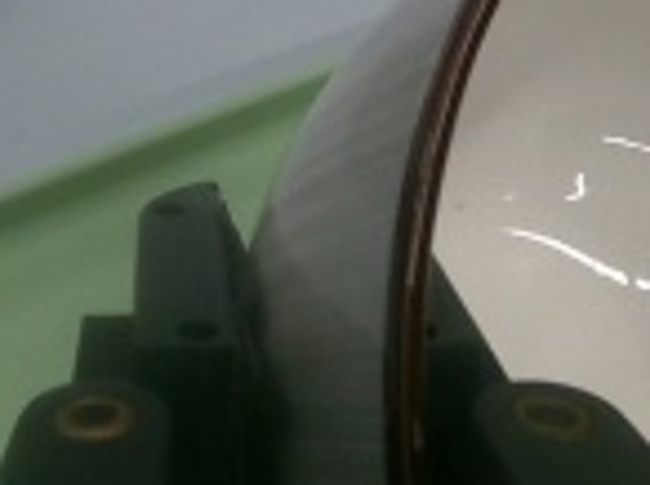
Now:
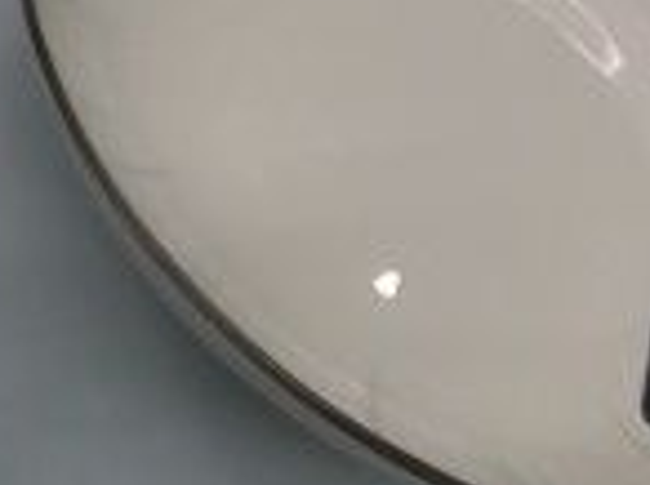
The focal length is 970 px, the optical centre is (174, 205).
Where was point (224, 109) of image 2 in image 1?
out of view
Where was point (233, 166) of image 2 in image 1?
out of view
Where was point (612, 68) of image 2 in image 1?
out of view
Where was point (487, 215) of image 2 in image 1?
out of view
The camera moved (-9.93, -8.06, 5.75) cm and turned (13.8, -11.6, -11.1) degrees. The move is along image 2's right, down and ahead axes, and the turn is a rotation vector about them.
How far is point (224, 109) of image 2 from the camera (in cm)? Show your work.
Same point in image 1: out of view, so can't triangulate
Estimated depth ≈ 17.3 cm
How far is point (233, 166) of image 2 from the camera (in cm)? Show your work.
Same point in image 1: out of view, so can't triangulate
Estimated depth ≈ 16.7 cm
